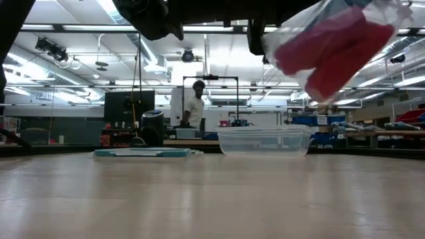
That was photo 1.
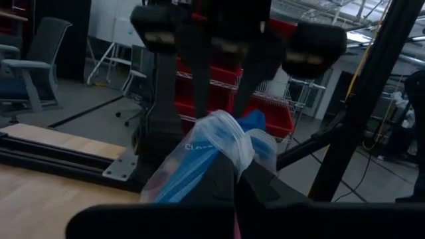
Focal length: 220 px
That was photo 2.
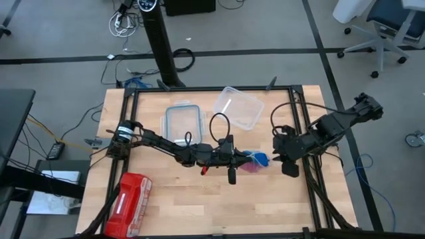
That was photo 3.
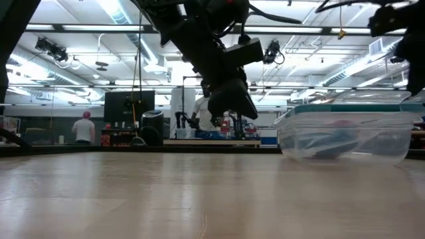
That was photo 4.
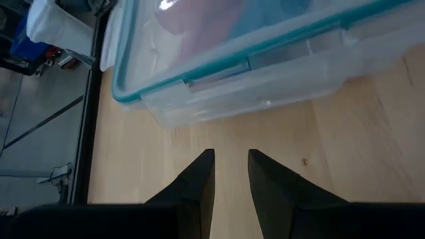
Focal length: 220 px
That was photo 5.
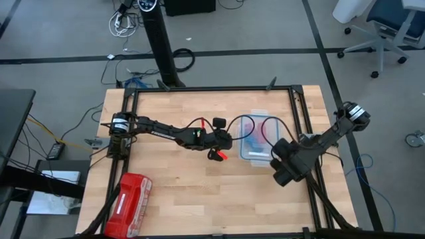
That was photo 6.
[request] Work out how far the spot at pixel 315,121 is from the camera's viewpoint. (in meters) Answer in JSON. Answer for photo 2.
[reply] {"answer_m": 4.26}
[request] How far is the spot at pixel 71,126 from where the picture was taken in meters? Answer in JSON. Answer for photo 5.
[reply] {"answer_m": 2.14}
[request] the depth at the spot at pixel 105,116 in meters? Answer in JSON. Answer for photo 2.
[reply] {"answer_m": 2.85}
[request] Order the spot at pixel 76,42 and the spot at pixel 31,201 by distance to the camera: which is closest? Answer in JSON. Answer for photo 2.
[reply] {"answer": "spot at pixel 31,201"}
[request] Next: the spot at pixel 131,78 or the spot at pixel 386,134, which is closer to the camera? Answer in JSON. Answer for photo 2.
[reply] {"answer": "spot at pixel 131,78"}
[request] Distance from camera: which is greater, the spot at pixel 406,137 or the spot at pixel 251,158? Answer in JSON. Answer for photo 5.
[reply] {"answer": "spot at pixel 406,137"}
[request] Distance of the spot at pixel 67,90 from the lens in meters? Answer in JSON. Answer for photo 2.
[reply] {"answer_m": 3.43}
